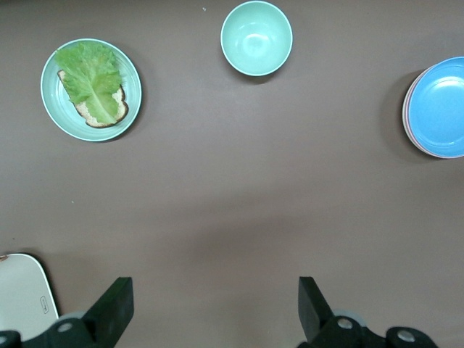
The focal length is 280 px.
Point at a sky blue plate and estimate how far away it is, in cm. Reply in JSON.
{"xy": [437, 97], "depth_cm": 57.5}
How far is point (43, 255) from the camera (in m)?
0.63
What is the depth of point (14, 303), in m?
0.62
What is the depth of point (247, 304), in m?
0.65
